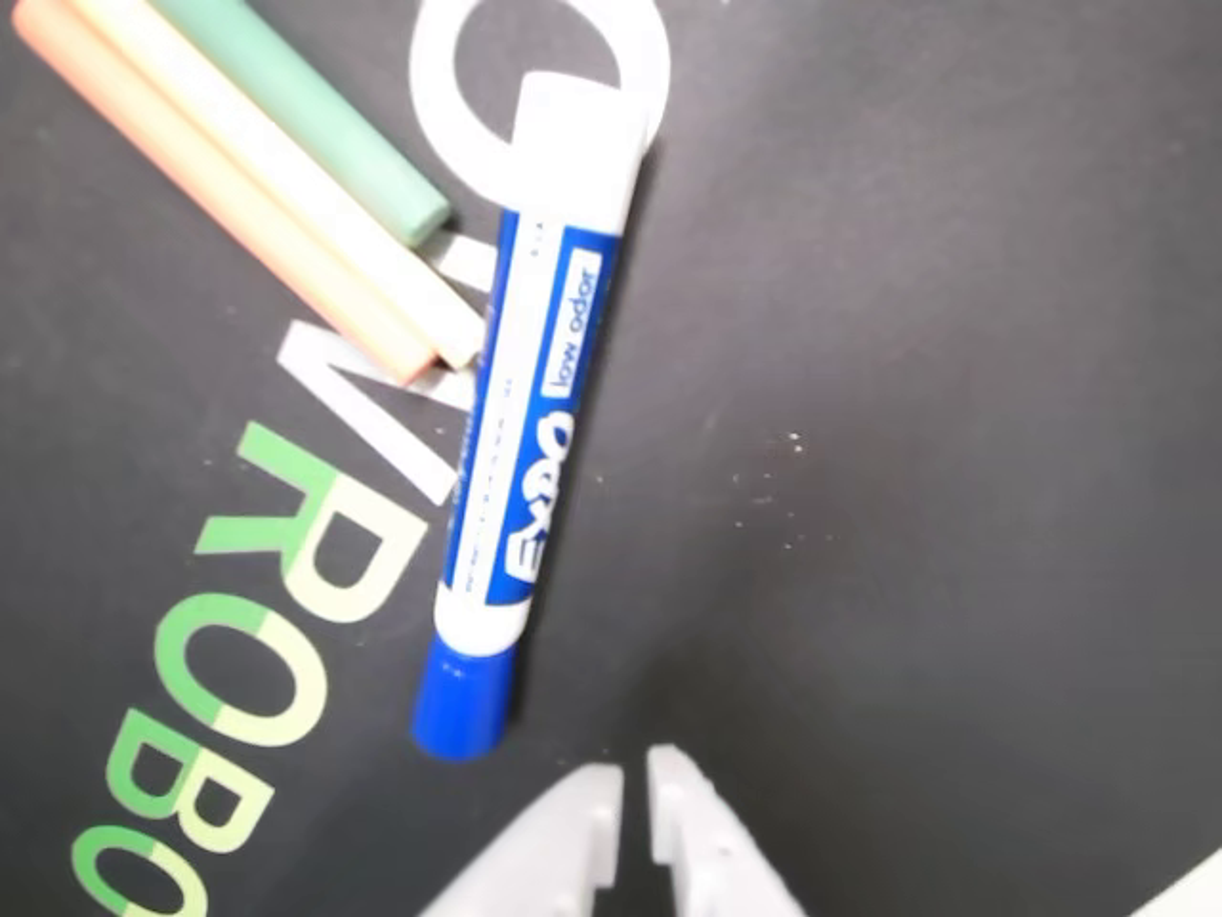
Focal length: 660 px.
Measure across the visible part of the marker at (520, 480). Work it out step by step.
Physical size: about 11.5 cm
Opposite edges: (474, 755), (588, 80)
Size in the image = sqrt((588 - 474)^2 + (755 - 80)^2) = 685 px
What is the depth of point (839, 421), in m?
0.114
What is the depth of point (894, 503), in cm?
11.8
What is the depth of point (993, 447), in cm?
11.3
